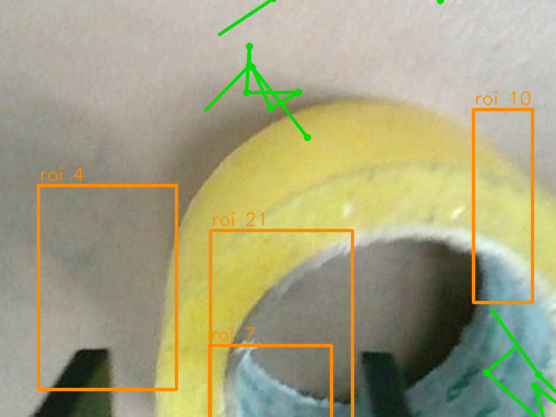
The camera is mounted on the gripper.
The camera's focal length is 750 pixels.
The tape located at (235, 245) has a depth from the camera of 147 mm.
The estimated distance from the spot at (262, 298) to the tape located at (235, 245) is 13 mm.
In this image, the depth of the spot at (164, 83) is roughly 186 mm.
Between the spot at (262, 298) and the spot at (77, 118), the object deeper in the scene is the spot at (77, 118).
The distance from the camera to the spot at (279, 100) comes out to 190 mm.
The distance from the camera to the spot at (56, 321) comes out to 209 mm.
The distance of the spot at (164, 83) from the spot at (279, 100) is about 30 mm.
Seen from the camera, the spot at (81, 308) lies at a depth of 208 mm.
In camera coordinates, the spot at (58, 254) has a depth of 201 mm.
